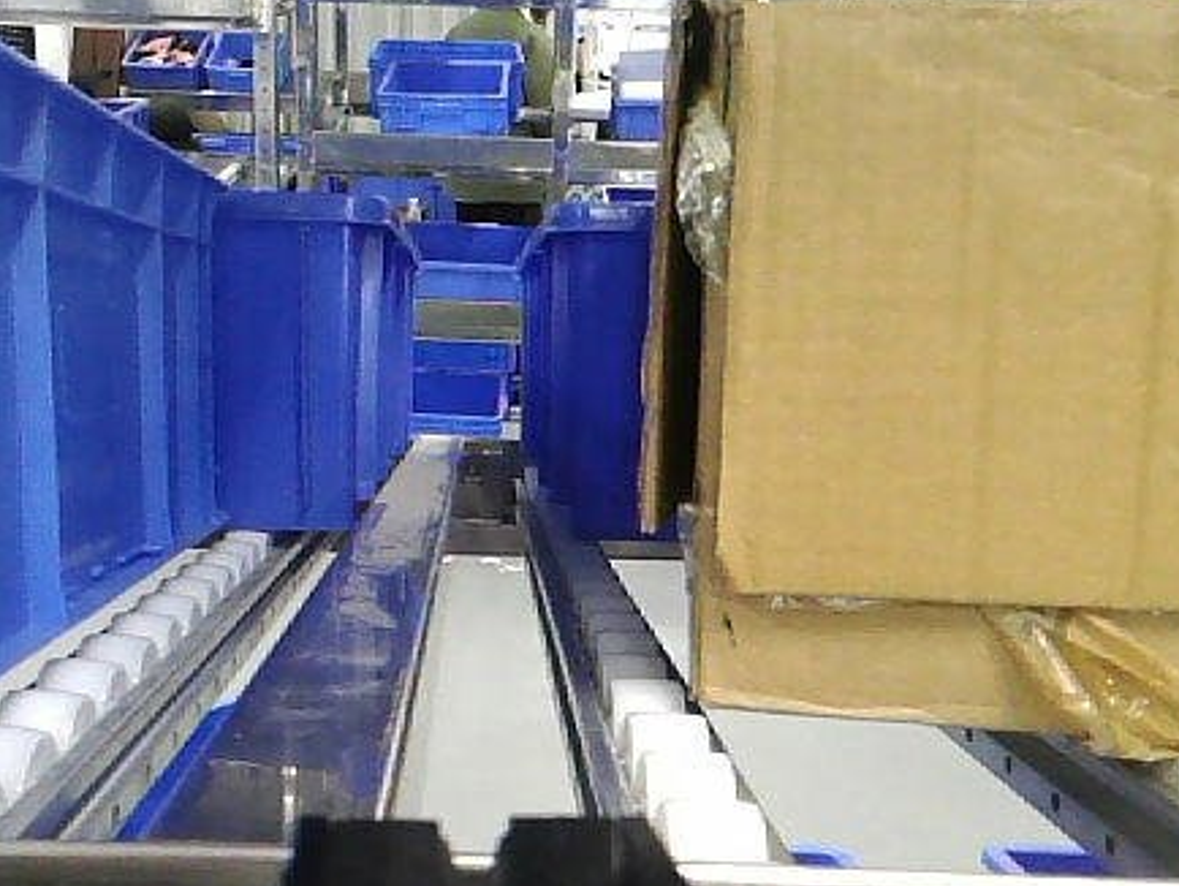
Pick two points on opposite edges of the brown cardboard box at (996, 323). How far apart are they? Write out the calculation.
True size ≈ 18.7 cm
Edge pixels: (989, 727), (1002, 1)
Size in pixels = √((1002 − 989)² + (727 − 1)²) = 726 px
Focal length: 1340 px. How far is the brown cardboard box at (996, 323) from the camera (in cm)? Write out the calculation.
Depth = focal length × true size ÷ size in pixels = 1340 × 18.7 ÷ 726 = 34.5 cm
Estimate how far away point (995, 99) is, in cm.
33.6
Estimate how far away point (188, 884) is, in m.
0.213
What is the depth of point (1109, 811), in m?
0.381
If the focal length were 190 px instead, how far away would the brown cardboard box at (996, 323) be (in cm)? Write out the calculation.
Depth = focal length × true size ÷ size in pixels = 190 × 18.7 ÷ 726 = 4.9 cm
